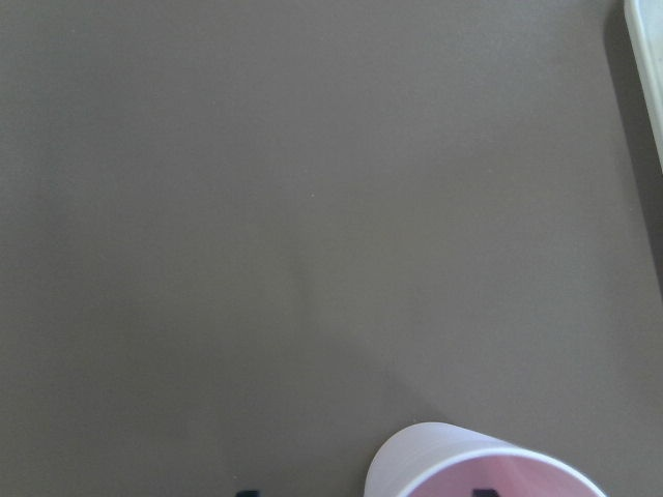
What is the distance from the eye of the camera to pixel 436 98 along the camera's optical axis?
0.753ft

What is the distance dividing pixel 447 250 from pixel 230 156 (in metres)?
0.108

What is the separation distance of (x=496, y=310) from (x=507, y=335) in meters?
0.012

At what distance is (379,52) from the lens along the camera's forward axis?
0.232 metres

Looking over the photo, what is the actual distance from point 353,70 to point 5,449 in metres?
0.228

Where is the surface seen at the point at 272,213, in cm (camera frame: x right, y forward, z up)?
(-2.7, 21.9, 1.7)

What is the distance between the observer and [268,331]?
0.212 m

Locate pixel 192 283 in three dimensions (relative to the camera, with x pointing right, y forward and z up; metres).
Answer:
(-0.062, 0.214, -0.014)

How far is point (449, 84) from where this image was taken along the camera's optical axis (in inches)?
9.08

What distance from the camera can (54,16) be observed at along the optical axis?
0.229 meters

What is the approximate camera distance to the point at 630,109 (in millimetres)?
232

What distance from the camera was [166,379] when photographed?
0.208 m

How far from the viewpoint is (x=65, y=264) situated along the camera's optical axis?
0.213 metres

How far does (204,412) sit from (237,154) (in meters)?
0.116

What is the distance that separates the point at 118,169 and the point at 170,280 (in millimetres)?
57

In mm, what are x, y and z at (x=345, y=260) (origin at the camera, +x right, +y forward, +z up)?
(6, 218, -4)

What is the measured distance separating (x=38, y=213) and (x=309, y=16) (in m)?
0.156

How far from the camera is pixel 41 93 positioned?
0.223 m

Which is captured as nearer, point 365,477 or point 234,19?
point 365,477

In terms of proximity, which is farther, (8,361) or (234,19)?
(234,19)
